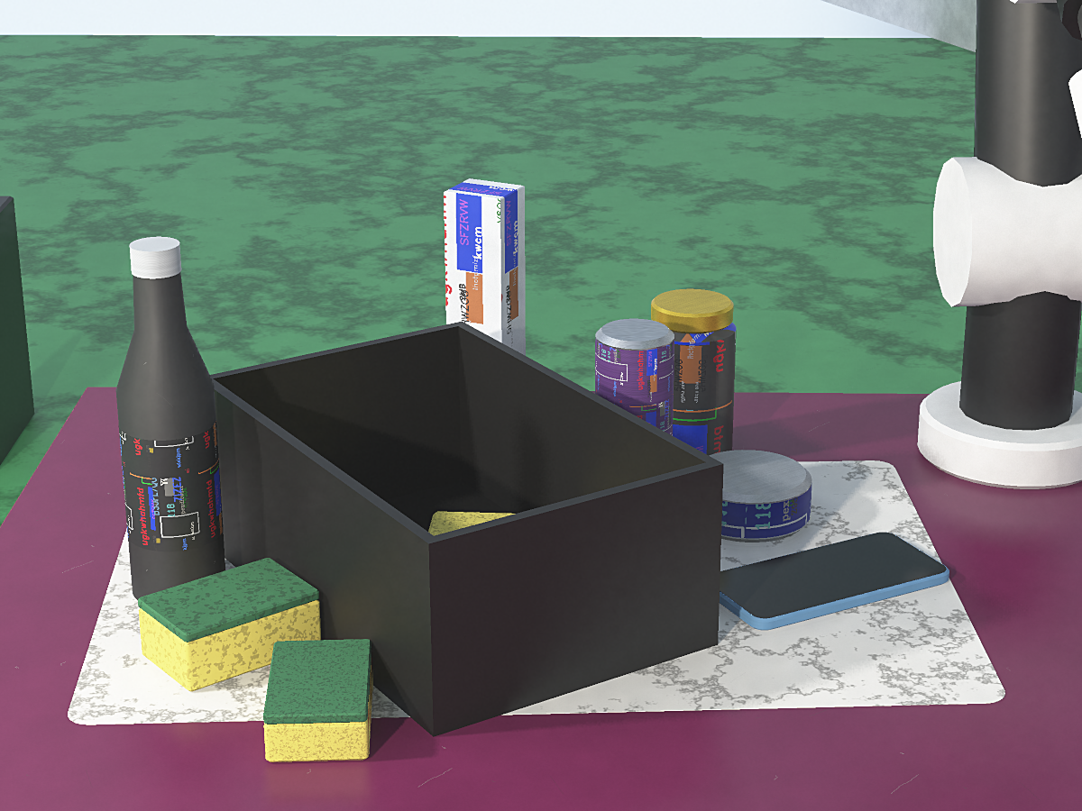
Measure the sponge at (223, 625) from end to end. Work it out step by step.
True size ≈ 11.0 cm
Opposite edges: (142, 651), (318, 596)
Size in the image = sqrt((318 - 142)^2 + (651 - 596)^2) = 184 px
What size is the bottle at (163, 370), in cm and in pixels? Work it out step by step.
True size ≈ 22.0 cm
Opposite edges: (153, 237), (180, 584)
Size in the image = sqrt((180 - 153)^2 + (584 - 237)^2) = 348 px
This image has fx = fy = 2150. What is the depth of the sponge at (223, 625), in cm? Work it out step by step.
Depth = focal length * true size / size in the image = 2150 * 11.0 / 184 = 128.5 cm
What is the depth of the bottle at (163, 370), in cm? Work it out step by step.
Depth = focal length * true size / size in the image = 2150 * 22.0 / 348 = 135.9 cm
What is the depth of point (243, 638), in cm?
126.3
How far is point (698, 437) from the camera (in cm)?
154.2
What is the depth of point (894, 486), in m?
1.53
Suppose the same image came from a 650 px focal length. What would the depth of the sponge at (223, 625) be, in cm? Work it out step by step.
Depth = focal length * true size / size in the image = 650 * 11.0 / 184 = 38.9 cm
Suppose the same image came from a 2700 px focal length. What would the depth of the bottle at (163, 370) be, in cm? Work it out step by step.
Depth = focal length * true size / size in the image = 2700 * 22.0 / 348 = 170.7 cm
